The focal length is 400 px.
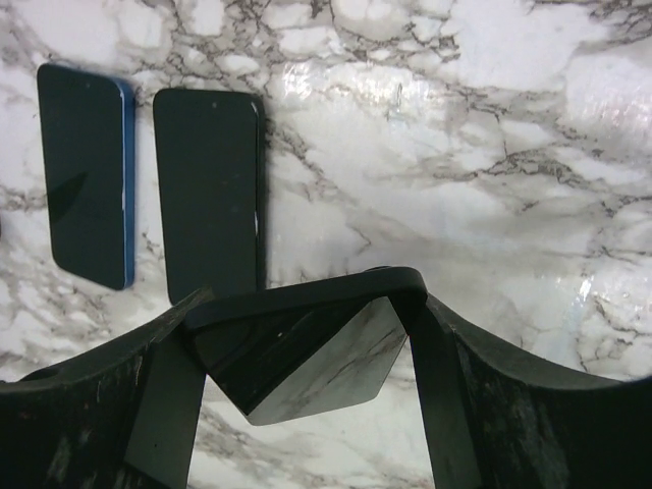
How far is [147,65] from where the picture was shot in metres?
0.238

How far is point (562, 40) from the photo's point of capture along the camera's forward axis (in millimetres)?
173

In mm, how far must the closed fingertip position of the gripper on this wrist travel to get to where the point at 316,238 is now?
90

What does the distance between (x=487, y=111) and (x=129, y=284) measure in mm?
259

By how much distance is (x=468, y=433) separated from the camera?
0.082m

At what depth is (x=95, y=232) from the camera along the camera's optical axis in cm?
27.7

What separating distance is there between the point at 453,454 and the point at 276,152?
179mm

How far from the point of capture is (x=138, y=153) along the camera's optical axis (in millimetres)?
257

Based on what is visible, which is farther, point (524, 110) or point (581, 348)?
point (581, 348)

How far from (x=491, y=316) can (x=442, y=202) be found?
0.068m

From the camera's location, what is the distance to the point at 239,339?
0.110m

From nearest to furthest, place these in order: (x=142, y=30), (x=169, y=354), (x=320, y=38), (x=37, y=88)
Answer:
(x=169, y=354)
(x=320, y=38)
(x=142, y=30)
(x=37, y=88)

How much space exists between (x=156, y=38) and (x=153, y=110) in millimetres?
42

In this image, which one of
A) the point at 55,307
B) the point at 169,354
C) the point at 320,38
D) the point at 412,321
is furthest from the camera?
the point at 55,307

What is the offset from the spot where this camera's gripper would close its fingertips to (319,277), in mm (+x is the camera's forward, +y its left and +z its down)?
(94, 0, -1)

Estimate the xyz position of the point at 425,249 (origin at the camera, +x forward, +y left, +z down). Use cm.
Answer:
(21.8, -5.2, 0.1)

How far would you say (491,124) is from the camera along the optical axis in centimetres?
19.1

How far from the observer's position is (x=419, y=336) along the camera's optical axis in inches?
5.00

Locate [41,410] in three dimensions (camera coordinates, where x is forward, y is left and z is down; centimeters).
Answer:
(5.9, 4.3, 2.4)

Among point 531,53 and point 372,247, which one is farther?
point 372,247

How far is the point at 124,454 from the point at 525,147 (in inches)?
7.67

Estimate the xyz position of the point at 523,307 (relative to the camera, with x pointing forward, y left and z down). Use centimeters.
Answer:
(21.0, -10.3, 3.2)

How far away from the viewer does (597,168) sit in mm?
182

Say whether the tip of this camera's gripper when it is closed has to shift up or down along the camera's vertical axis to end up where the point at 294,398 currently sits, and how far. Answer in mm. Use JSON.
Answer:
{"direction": "down", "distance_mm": 38}

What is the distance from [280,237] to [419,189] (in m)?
0.087

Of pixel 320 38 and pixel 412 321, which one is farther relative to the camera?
pixel 320 38

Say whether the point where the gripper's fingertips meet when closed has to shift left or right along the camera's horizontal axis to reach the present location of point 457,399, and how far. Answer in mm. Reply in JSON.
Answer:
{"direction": "right", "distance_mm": 35}
